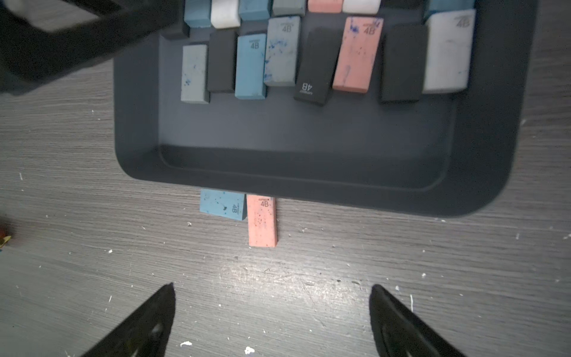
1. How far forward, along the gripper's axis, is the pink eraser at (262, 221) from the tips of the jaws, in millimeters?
77 mm
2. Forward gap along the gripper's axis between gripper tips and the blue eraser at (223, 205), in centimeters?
8.9 cm
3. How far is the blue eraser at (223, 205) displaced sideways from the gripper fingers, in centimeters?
4.9 cm left
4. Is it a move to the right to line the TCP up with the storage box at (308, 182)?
yes
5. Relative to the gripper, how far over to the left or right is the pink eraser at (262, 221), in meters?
0.014 m left
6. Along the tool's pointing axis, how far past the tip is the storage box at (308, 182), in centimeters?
8.5 cm
